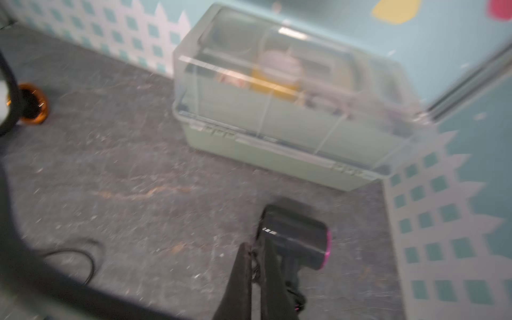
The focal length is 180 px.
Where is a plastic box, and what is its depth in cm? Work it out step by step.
Pixel: (281, 95)
Endpoints: (174, 66), (417, 141)
Span in the image = √((417 - 174)² + (141 - 66)²) = 254 px
True span ≈ 39.0 cm
Depth = focal length × true span / span in the image = 180 × 39.0 / 254 = 27.6 cm
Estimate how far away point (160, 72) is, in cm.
56.5
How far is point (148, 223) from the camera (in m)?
0.32
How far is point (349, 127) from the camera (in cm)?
28.6
